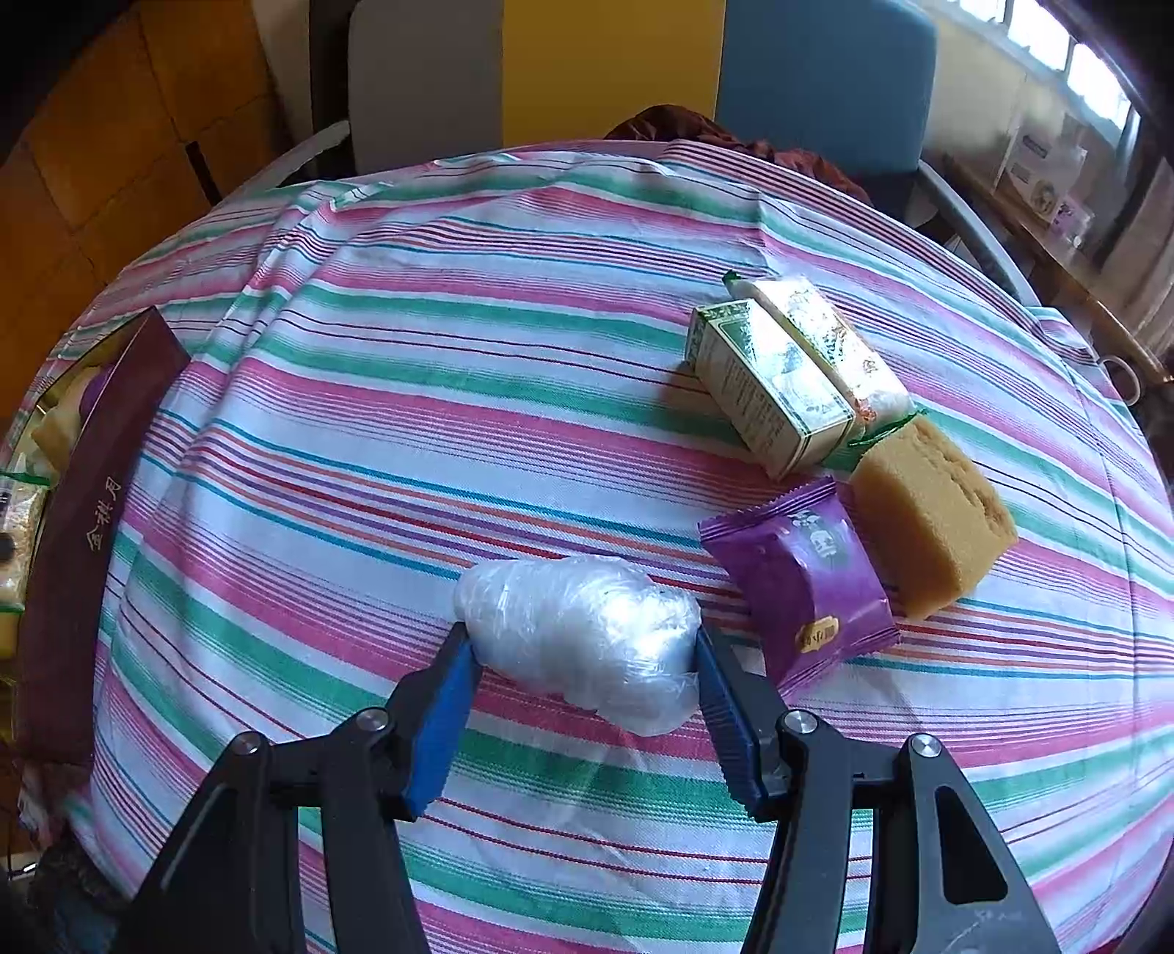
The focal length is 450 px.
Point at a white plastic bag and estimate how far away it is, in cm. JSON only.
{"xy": [585, 630], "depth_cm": 10.2}
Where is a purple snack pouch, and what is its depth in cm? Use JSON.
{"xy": [792, 555], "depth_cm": 11.6}
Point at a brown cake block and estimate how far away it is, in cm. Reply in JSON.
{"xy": [935, 518], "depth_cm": 11.7}
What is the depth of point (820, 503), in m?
0.13
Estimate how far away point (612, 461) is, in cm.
16.4
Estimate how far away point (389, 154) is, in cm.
65.5
